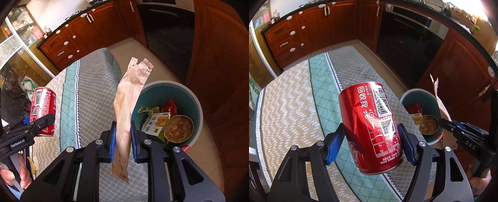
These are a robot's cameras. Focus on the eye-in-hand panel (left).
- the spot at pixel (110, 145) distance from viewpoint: 3.0 inches.
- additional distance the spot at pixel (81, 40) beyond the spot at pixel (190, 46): 27.1 inches.
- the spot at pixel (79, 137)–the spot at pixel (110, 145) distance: 7.7 inches.
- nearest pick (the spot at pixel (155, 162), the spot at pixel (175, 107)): The spot at pixel (155, 162).
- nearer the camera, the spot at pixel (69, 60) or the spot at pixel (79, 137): The spot at pixel (79, 137).
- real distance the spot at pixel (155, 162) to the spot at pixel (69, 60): 60.9 inches.
